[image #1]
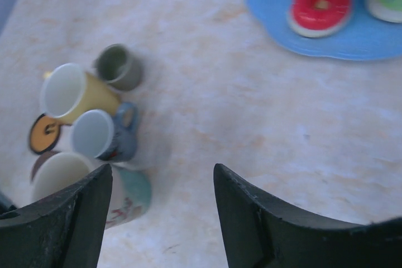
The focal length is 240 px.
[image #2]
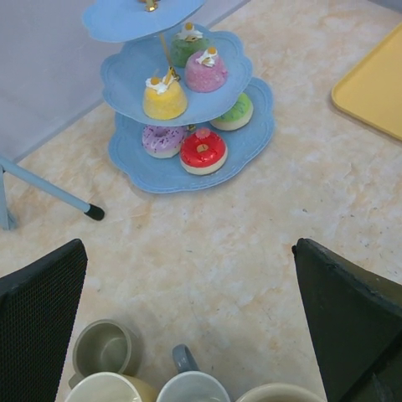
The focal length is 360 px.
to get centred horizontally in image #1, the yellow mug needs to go right.
